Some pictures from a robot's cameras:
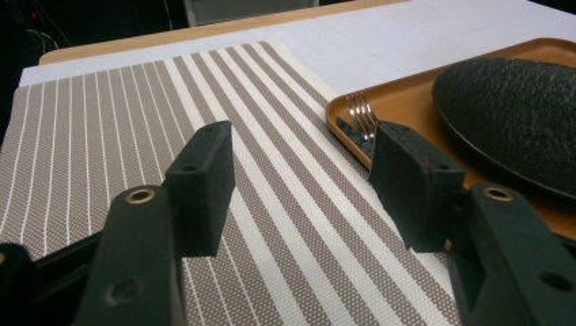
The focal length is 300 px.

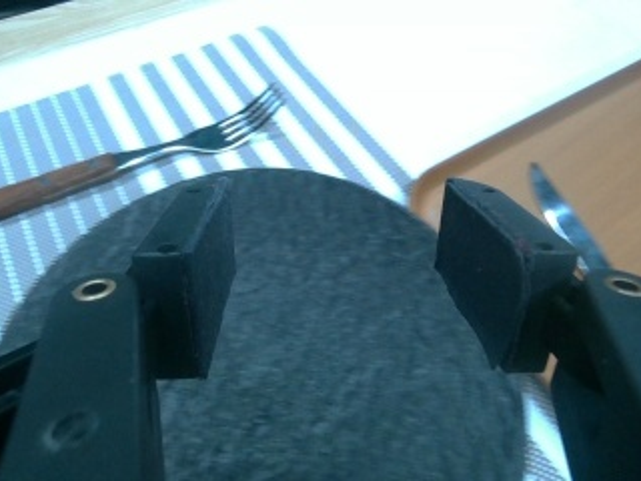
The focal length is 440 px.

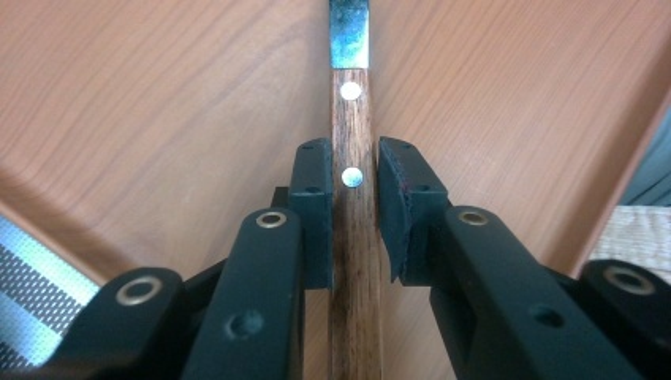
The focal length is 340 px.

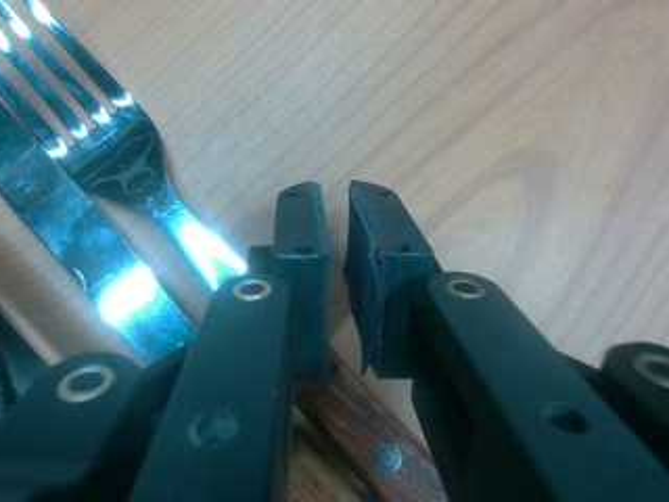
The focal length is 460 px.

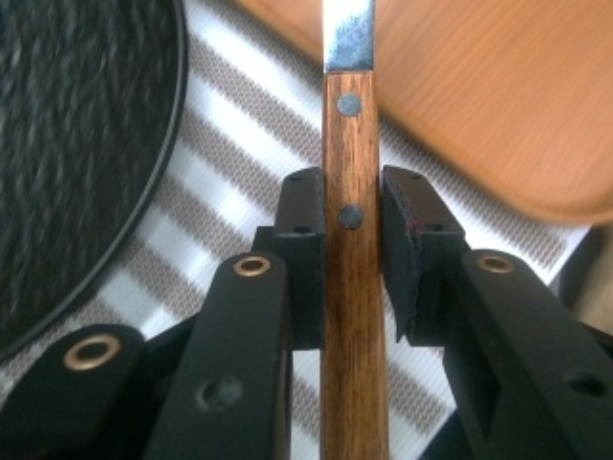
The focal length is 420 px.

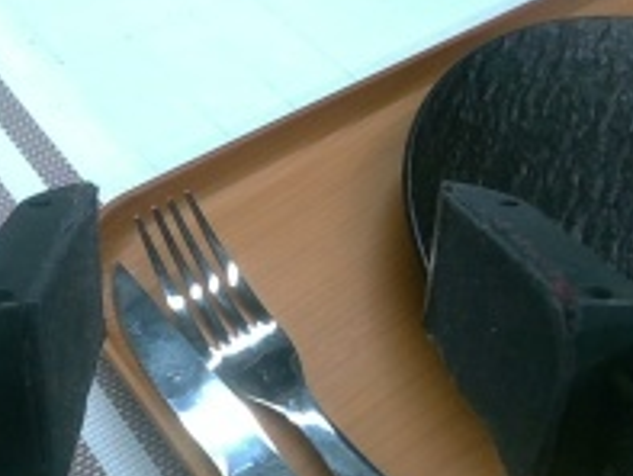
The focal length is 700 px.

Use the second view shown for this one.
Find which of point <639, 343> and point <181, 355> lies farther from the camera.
point <181, 355>
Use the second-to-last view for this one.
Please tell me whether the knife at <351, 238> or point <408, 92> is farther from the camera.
point <408, 92>
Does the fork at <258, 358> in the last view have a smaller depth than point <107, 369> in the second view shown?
No.
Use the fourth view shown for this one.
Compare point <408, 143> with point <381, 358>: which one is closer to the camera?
point <381, 358>
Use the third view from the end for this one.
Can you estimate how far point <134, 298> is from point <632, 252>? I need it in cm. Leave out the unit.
14.4
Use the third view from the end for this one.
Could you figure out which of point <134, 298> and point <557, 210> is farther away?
point <557, 210>
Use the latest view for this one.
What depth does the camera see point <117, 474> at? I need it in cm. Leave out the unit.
14.8
